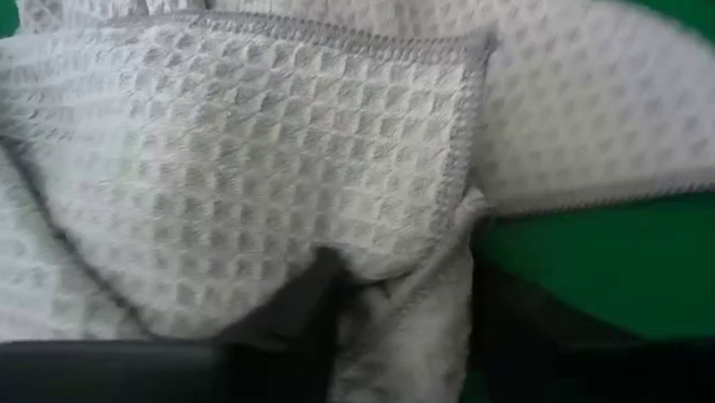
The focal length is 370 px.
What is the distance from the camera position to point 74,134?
4.65 inches

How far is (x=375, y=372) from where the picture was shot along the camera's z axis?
92 millimetres

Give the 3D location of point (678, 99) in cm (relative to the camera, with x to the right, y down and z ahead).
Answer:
(8.6, -2.7, 9.7)

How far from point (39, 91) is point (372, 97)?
0.12m

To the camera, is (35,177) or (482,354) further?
(35,177)

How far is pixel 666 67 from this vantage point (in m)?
0.10

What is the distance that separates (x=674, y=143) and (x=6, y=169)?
0.20 m

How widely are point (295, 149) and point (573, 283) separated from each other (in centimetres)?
8.3

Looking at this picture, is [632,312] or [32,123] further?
[32,123]

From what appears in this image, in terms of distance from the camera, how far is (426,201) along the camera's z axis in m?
0.09

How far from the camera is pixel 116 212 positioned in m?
0.10

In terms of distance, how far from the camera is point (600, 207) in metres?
0.10

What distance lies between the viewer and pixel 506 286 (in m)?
0.08

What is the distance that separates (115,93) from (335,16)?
2.76 inches

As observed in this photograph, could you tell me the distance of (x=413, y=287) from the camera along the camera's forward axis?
3.60 inches

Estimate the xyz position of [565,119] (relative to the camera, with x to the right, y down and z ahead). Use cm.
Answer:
(5.7, -2.2, 9.9)

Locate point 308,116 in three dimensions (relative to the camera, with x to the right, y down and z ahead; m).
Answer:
(-0.013, -0.023, 0.098)

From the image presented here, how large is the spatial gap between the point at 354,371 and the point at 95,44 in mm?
129

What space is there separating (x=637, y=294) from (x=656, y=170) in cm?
3.3

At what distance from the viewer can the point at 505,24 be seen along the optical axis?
106 mm
